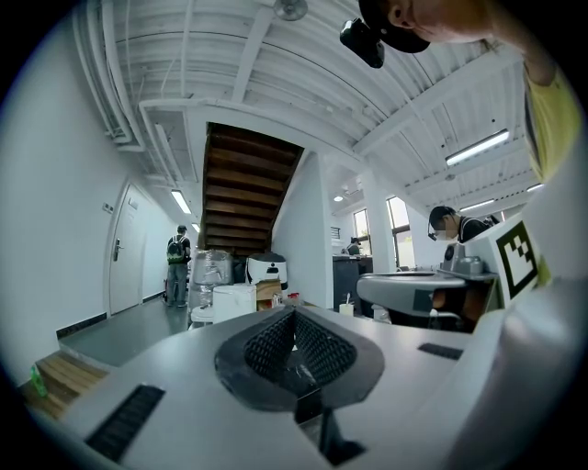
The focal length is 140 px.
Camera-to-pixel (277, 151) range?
I'd say 1.69 m.

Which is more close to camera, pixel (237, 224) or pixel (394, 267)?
Pixel (394, 267).

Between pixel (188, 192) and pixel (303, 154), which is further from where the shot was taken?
Looks like pixel (188, 192).

